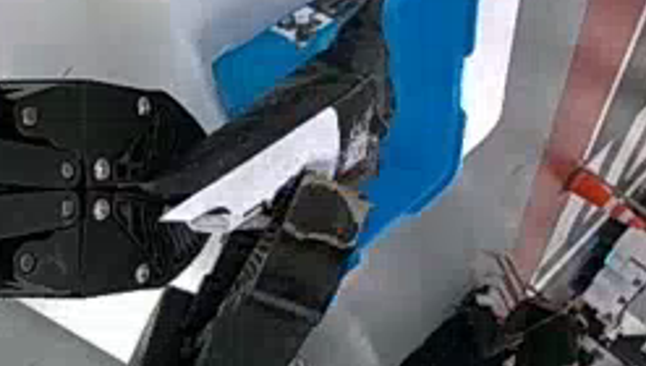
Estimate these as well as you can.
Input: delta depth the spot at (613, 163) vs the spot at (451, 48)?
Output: around 16.6 ft
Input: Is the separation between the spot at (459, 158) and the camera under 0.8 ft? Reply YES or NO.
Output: NO
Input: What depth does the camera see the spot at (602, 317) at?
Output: around 25.2 ft
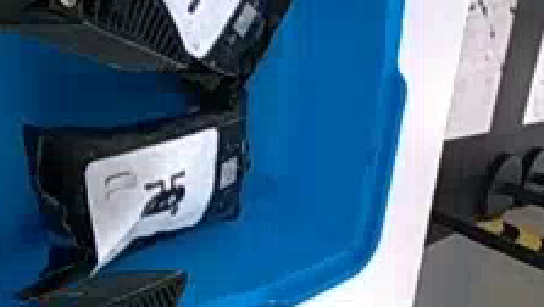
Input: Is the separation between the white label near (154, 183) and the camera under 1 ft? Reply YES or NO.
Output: YES
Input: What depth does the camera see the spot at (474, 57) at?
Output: around 6.2 ft
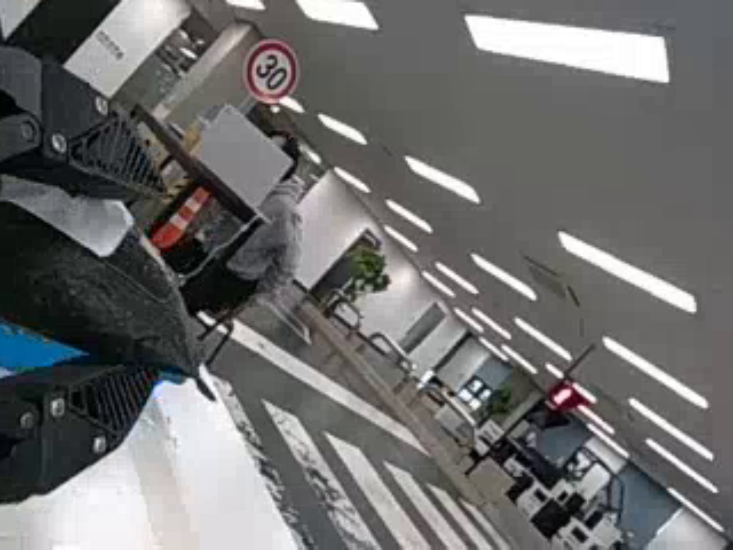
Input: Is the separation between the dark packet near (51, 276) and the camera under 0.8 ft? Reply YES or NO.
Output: YES
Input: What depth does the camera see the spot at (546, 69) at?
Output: around 10.1 ft
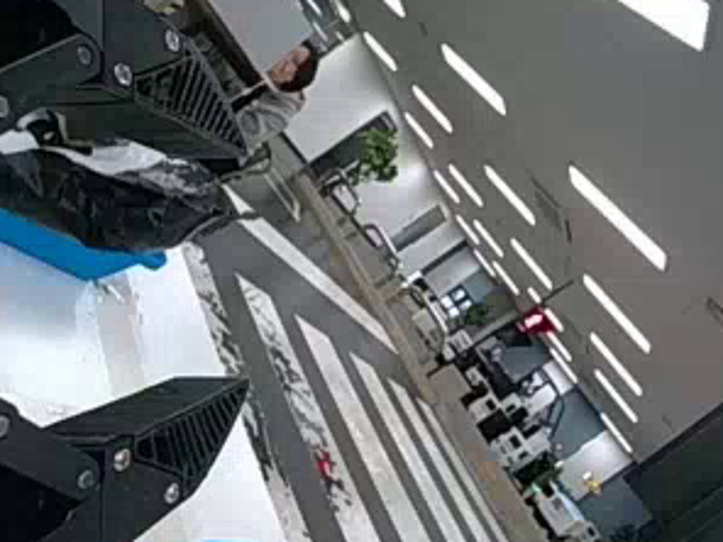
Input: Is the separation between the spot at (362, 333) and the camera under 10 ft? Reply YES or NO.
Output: NO
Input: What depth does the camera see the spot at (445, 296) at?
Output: around 25.6 ft
